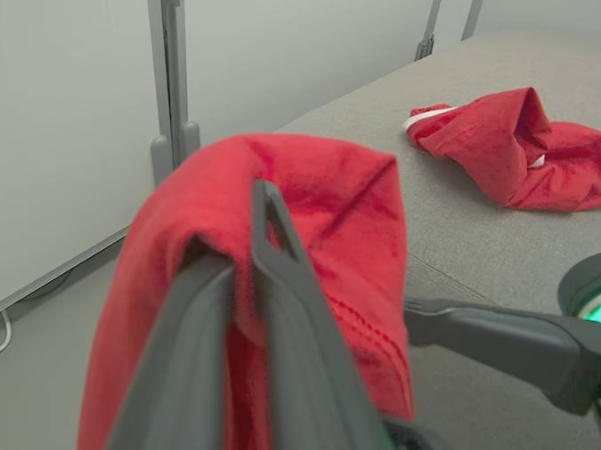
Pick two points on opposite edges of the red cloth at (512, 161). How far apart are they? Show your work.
True size ~ 10.3 cm
Opposite edges: (492, 198), (542, 107)
Size in pixels = sqrt((542 - 492)**2 + (198 - 107)**2) = 104 px
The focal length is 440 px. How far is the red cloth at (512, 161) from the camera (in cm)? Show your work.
Distance from the camera = focal length * true size / size in pixels = 440 * 10.3 / 104 = 43.6 cm
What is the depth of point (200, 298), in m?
0.072
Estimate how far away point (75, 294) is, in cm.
80.8
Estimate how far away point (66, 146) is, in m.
0.681
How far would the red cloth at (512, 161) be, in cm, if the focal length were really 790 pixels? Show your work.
Distance from the camera = focal length * true size / size in pixels = 790 * 10.3 / 104 = 78.2 cm
